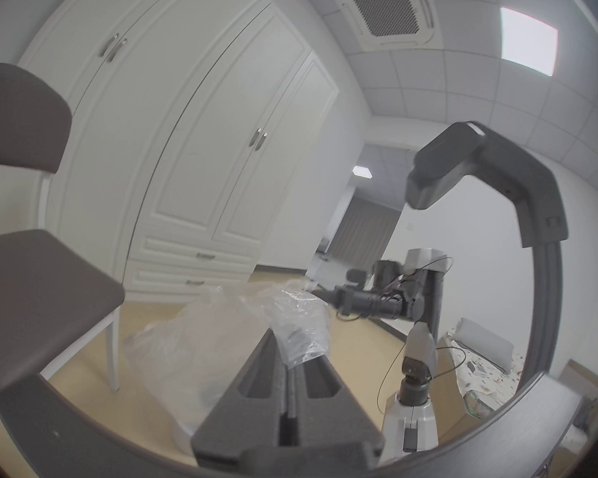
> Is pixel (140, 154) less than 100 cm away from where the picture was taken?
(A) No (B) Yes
B
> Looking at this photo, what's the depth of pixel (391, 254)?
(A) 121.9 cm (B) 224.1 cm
B
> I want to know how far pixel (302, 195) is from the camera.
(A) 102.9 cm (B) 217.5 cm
B
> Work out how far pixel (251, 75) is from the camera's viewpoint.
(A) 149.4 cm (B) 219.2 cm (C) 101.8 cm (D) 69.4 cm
D
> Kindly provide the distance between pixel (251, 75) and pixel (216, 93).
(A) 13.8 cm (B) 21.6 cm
B
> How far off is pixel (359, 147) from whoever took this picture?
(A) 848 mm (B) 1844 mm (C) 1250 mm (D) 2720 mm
D
